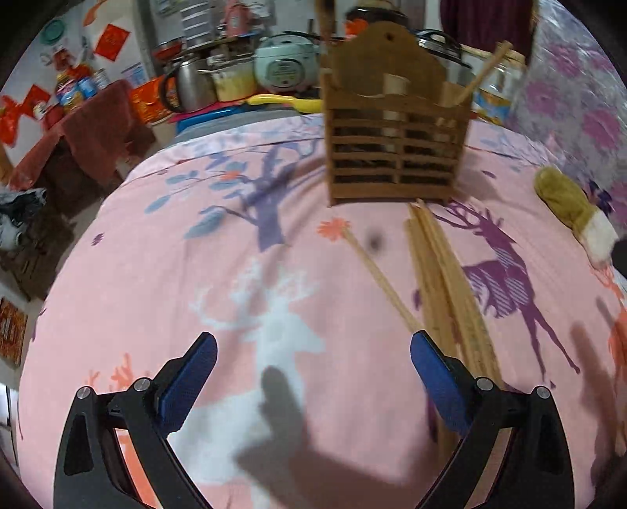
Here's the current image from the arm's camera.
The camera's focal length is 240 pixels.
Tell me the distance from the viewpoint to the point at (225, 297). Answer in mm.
~177 millimetres
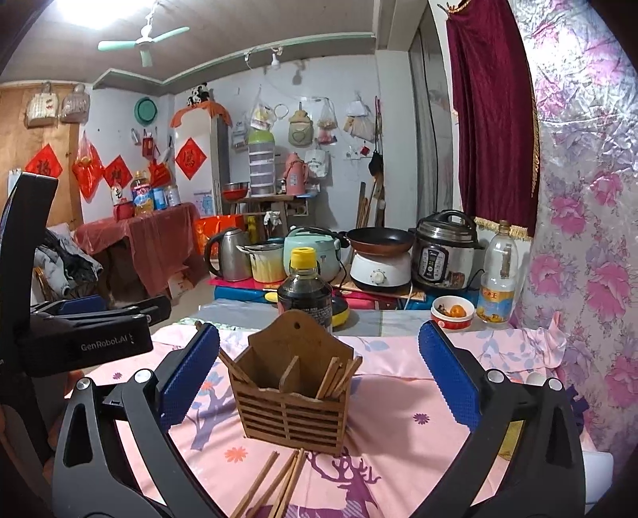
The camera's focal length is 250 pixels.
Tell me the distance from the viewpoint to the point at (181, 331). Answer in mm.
~570 millimetres
